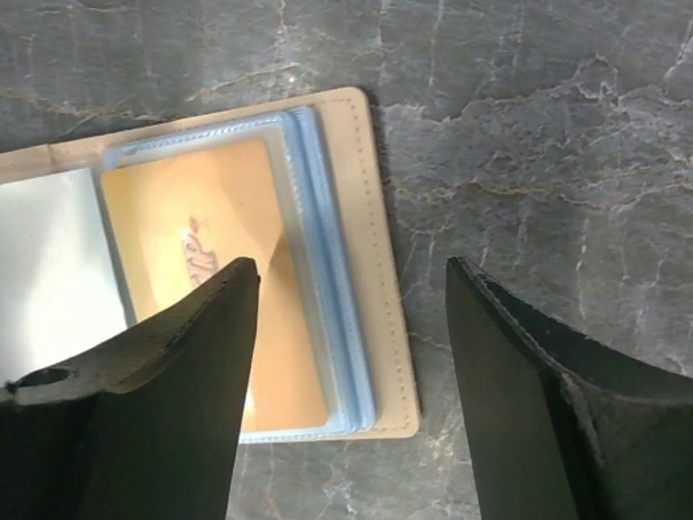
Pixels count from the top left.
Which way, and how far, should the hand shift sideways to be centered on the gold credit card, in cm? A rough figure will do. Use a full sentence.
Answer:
For the fingers to line up with the gold credit card, the hand should shift 5cm to the left.
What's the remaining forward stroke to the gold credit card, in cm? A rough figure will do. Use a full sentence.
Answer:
Depth-wise, along the approach, the gold credit card lies in front of the fingers by 2cm.
